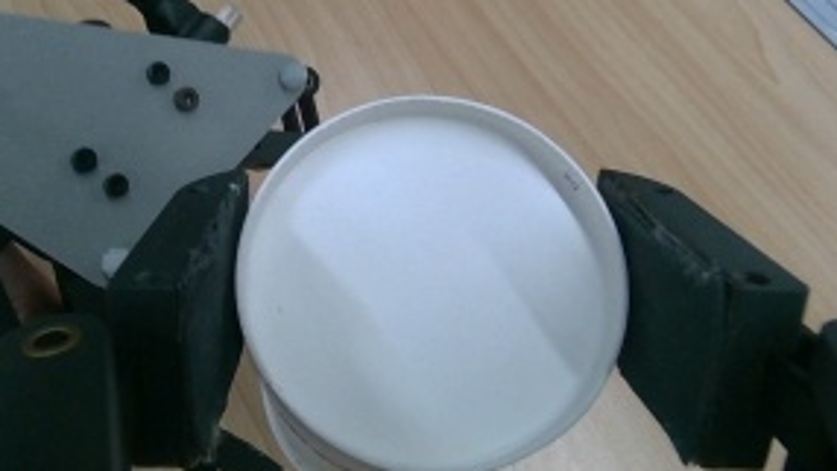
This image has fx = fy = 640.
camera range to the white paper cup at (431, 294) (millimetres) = 84
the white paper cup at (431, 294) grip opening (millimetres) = 51
